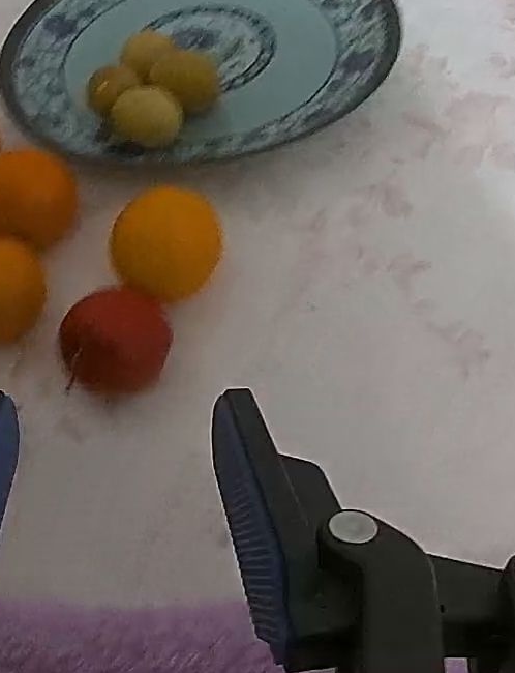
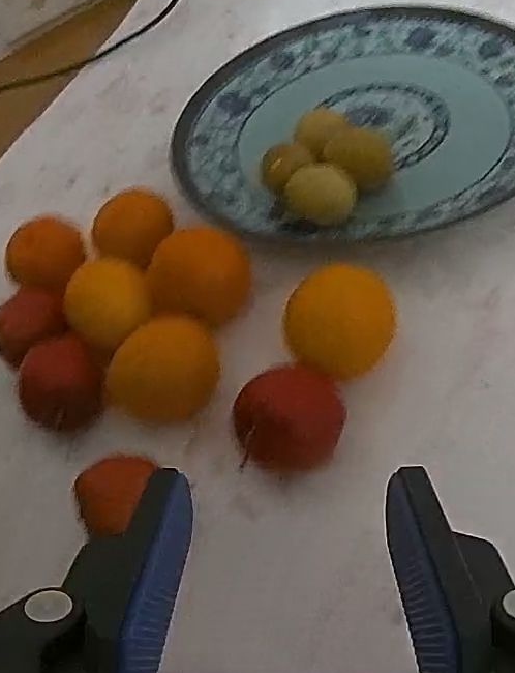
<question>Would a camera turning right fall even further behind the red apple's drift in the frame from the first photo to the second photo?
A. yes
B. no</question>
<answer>B. no</answer>
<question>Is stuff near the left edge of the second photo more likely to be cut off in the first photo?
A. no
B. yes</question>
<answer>B. yes</answer>
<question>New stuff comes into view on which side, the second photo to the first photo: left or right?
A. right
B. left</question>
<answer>A. right</answer>
